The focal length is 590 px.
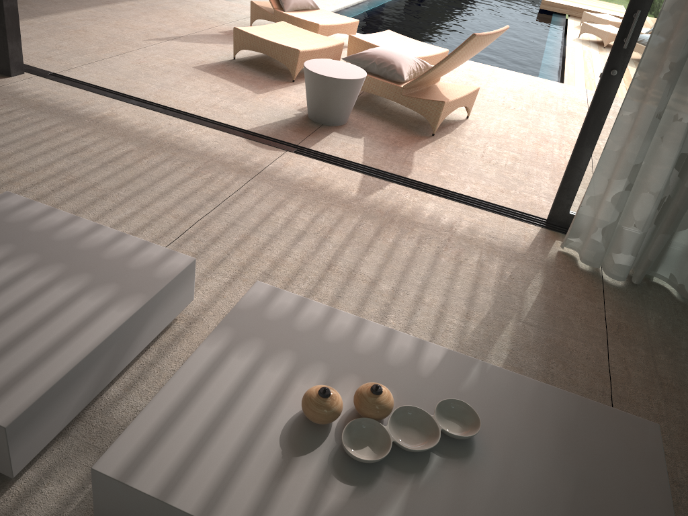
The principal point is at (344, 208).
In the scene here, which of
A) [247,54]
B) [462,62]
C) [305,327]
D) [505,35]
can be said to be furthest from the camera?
[505,35]

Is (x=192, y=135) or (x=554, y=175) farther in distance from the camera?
(x=554, y=175)

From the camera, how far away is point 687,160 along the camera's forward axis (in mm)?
2902

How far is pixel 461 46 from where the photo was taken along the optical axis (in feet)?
14.0

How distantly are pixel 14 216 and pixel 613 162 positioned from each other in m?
2.77

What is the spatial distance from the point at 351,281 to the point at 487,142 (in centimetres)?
242

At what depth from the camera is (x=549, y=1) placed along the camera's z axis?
13850 millimetres

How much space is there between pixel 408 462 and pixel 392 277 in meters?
1.25

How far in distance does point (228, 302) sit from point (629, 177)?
79.8 inches

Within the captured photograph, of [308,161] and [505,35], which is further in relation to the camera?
[505,35]

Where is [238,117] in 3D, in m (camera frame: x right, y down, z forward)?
(-0.76, -0.65, 4.31)

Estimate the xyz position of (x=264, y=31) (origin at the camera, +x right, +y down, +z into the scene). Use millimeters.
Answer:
(-740, -1637, 5516)

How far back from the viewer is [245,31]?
535 cm

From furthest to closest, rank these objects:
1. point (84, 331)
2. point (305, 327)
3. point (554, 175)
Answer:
point (554, 175)
point (305, 327)
point (84, 331)

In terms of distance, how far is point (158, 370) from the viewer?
209 cm

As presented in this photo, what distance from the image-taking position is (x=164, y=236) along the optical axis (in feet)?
9.22

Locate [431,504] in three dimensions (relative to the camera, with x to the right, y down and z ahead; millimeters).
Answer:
(225, 758, 1521)

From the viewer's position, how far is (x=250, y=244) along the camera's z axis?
9.39 ft

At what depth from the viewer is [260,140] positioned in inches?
156

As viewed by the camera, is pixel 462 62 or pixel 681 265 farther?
pixel 462 62

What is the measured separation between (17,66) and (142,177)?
177 cm

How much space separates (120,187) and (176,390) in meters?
1.72

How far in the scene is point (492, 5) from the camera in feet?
44.1
